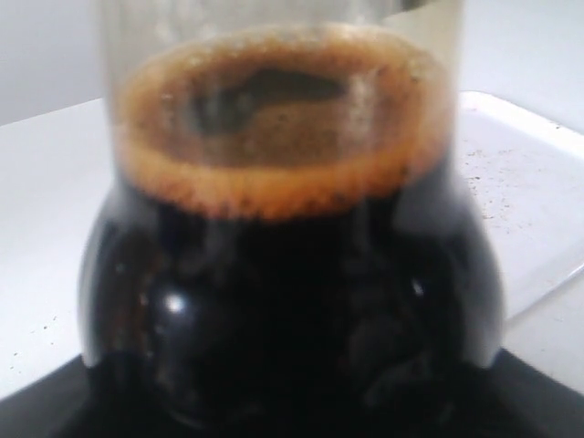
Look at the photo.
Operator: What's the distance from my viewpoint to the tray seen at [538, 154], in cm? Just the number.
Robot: 35.1
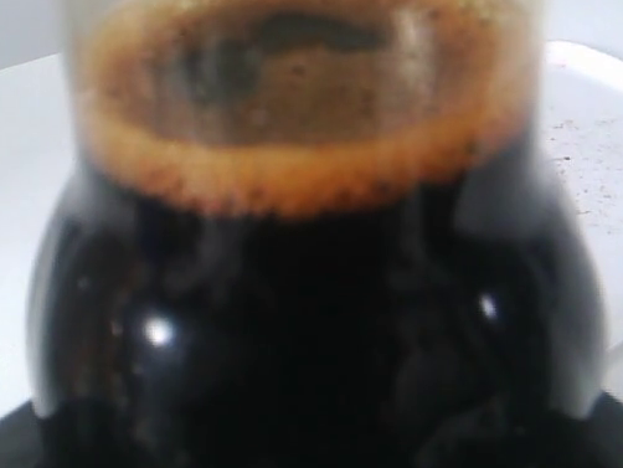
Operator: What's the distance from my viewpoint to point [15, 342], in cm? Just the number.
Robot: 28.3
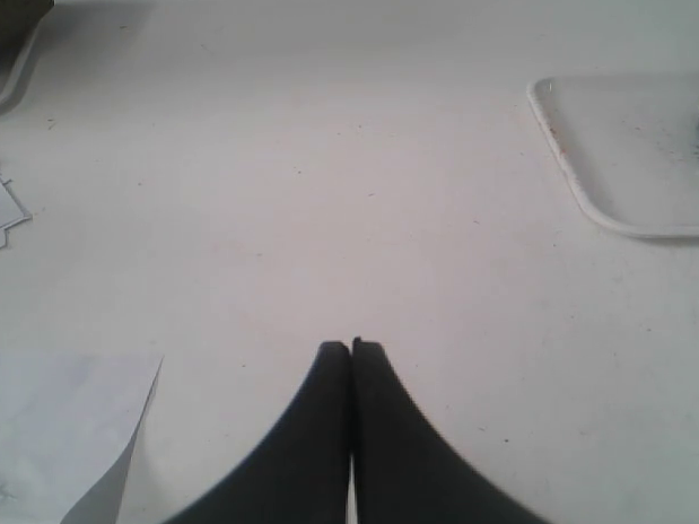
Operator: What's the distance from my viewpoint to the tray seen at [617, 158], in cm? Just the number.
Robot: 39.4
